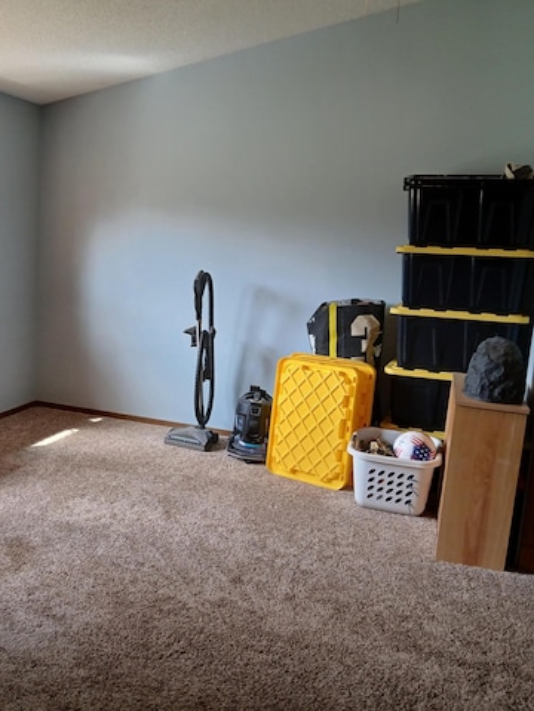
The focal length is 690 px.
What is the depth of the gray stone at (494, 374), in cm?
261.7
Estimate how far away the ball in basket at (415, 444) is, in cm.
317.0
